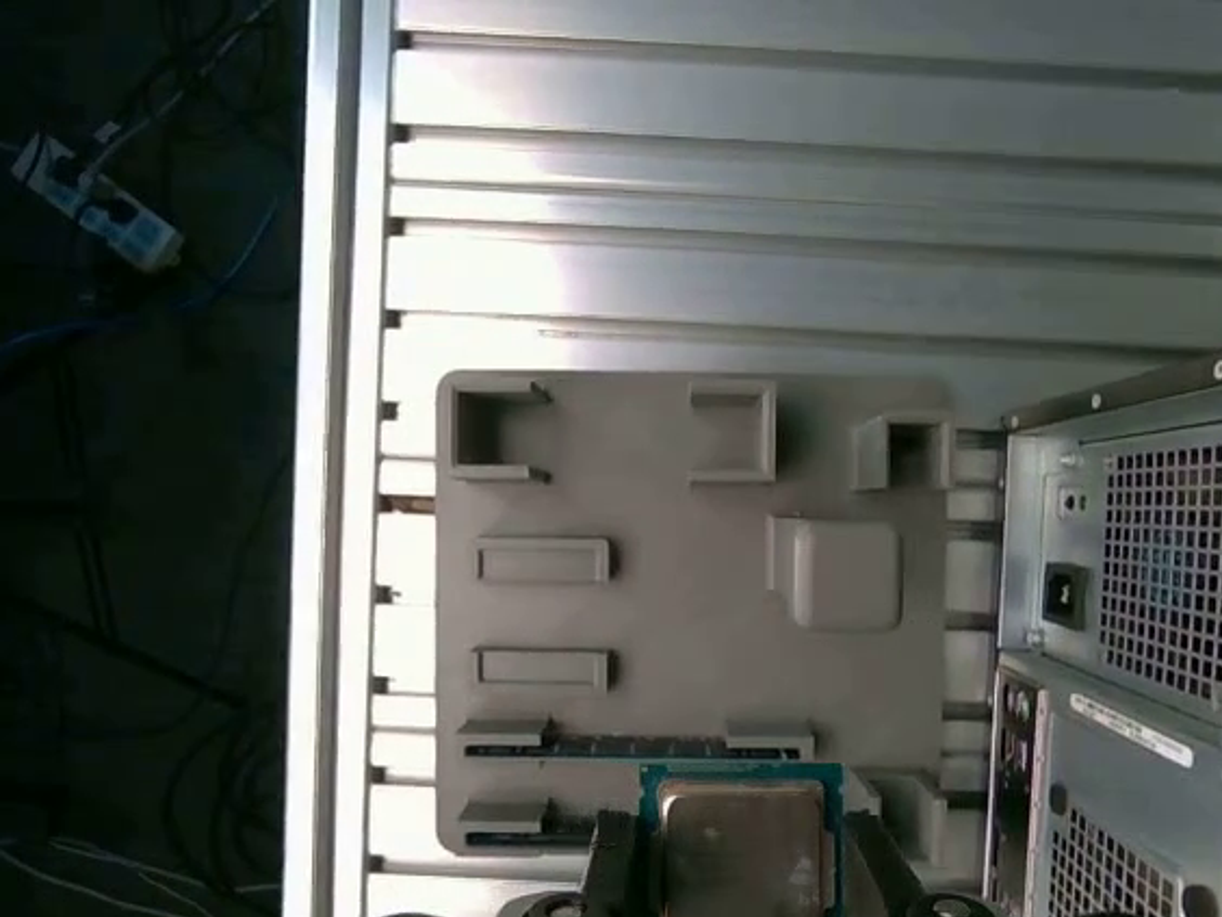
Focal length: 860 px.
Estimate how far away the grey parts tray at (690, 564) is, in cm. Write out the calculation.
True size ~ 21.6 cm
Opposite edges: (438, 613), (943, 613)
Size in pixels = 943 - 438 = 505 px
Distance = focal length * true size / size in pixels = 860 * 21.6 / 505 = 36.8 cm
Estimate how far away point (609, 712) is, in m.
0.367
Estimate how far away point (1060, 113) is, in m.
0.367
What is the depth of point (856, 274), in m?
0.369
